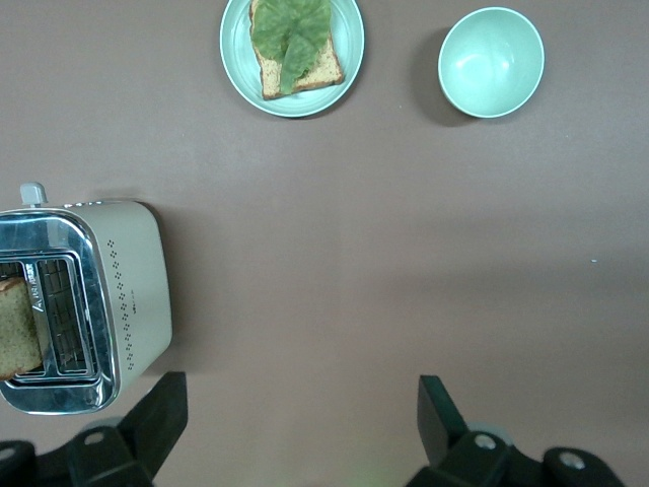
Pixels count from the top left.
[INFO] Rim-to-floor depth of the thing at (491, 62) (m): 0.040 metres
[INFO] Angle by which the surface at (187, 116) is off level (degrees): 0°
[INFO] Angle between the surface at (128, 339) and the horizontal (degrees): 87°
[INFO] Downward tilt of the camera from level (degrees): 80°
